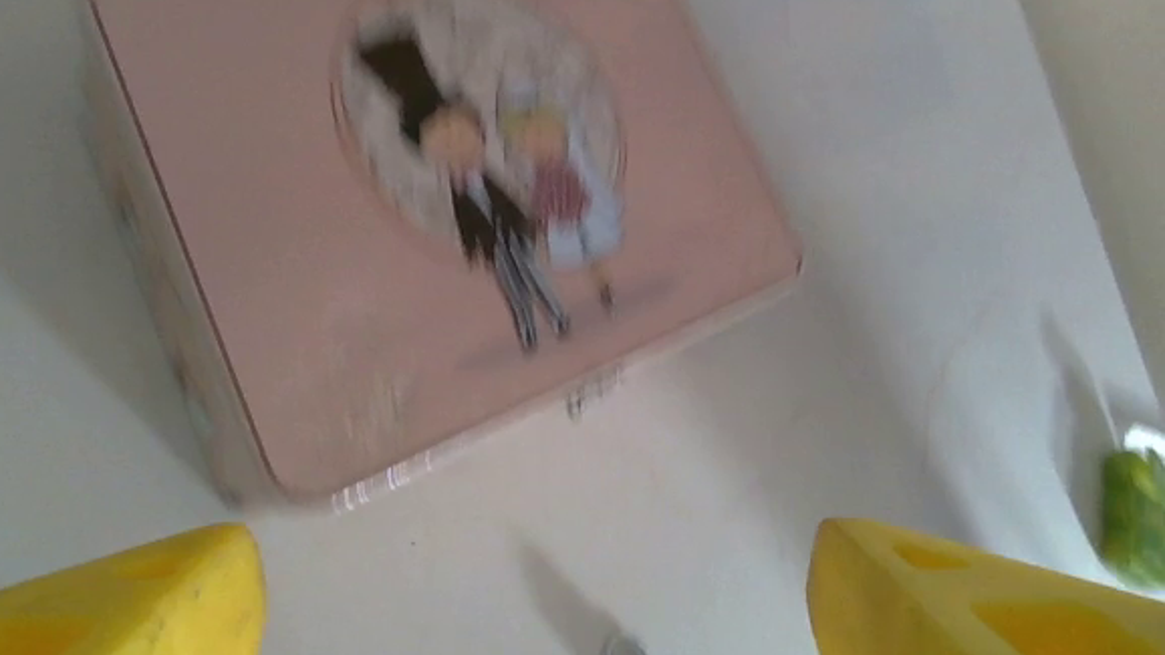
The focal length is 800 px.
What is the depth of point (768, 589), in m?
0.390
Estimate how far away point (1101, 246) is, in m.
0.663
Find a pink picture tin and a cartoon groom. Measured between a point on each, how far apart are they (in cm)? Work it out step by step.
Pink picture tin: pixel (428, 182), depth ≈ 26.6 cm
Cartoon groom: pixel (442, 125), depth ≈ 27.5 cm
Difference in the image plane ≈ 2.1 cm
Depth difference = 27.5 − 26.6 = 0.9 cm
Distance = √(difference in the image plane² + depth difference²) = √(2.1² + 0.9²) = 2.3 cm
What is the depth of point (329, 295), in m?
0.238
